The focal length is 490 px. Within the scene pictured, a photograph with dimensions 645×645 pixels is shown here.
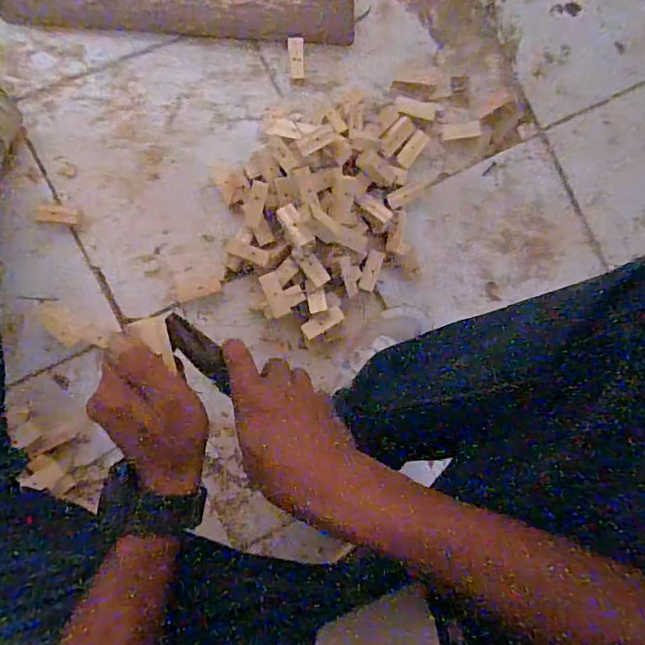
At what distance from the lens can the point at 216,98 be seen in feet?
2.03

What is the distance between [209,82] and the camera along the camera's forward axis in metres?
0.62

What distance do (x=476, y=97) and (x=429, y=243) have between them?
202 millimetres

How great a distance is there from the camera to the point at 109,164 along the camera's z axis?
1.974 feet

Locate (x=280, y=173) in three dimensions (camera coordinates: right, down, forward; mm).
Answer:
(-48, -169, 559)

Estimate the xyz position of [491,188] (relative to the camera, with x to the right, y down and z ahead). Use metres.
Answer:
(0.227, -0.179, 0.660)

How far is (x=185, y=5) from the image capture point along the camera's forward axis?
60.5 centimetres

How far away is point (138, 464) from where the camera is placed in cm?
34.0

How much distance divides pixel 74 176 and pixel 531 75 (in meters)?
0.61

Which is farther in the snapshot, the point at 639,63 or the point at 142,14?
the point at 639,63

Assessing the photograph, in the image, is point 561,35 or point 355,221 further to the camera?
point 561,35

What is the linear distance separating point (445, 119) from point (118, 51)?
41.9cm

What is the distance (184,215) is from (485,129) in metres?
0.41

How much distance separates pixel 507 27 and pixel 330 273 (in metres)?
0.42

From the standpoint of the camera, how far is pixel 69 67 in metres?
0.60

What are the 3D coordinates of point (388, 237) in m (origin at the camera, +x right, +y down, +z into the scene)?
(0.083, -0.108, 0.621)

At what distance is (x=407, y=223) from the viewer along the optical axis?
0.64 metres

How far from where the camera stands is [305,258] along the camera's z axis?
57.3 cm

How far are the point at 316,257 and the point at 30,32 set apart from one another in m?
0.44

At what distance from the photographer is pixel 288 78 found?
620 millimetres
